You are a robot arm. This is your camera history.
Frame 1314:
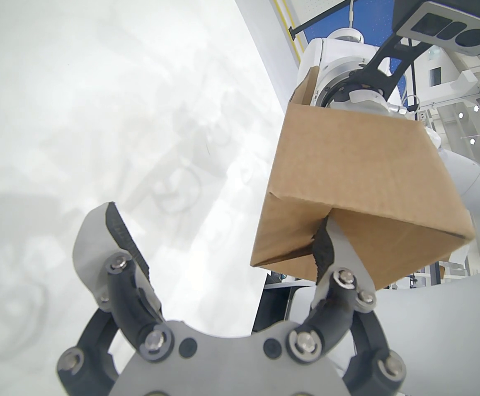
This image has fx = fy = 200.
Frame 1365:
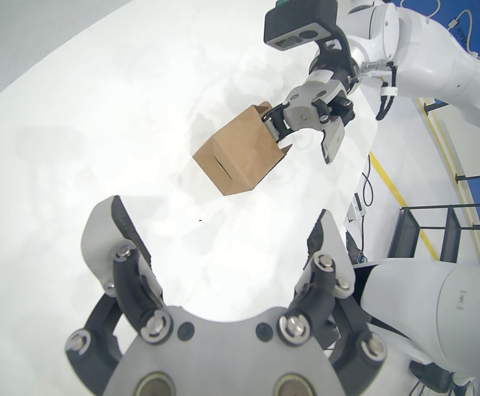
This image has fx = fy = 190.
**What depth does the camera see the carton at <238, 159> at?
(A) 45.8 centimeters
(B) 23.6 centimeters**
(B) 23.6 centimeters

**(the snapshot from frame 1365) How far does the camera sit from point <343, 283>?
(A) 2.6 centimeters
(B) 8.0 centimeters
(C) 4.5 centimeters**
(B) 8.0 centimeters

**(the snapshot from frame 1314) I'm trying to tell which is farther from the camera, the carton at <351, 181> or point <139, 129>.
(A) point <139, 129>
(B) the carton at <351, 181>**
(A) point <139, 129>

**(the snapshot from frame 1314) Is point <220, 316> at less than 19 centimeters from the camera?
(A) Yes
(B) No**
(B) No

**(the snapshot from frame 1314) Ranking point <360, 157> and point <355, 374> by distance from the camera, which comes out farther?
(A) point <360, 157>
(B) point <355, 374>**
(A) point <360, 157>

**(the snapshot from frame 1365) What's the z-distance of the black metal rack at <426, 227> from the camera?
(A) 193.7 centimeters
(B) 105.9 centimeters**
(A) 193.7 centimeters

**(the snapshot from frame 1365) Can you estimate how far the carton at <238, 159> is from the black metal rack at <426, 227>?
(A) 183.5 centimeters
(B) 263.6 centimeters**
(B) 263.6 centimeters

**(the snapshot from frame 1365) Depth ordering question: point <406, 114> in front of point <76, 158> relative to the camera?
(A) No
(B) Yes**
(A) No

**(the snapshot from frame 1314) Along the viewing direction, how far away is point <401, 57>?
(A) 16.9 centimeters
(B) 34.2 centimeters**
(A) 16.9 centimeters

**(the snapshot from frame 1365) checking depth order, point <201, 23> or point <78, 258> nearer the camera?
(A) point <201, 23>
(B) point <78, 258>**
(B) point <78, 258>

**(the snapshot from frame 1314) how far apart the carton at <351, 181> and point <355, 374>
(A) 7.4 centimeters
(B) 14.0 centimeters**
(A) 7.4 centimeters

